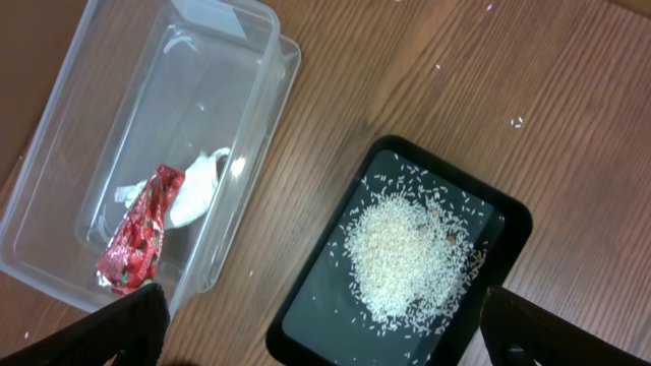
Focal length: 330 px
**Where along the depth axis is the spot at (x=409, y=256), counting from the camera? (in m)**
0.38 m or so.

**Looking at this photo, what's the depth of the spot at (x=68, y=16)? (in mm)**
It's 396 mm away.

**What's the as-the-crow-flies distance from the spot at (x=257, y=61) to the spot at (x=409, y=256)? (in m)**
Straight line: 0.29 m.

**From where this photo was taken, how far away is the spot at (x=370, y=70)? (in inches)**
Close to 15 in.

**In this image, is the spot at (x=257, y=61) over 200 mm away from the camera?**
Yes

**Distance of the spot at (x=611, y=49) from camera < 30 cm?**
No

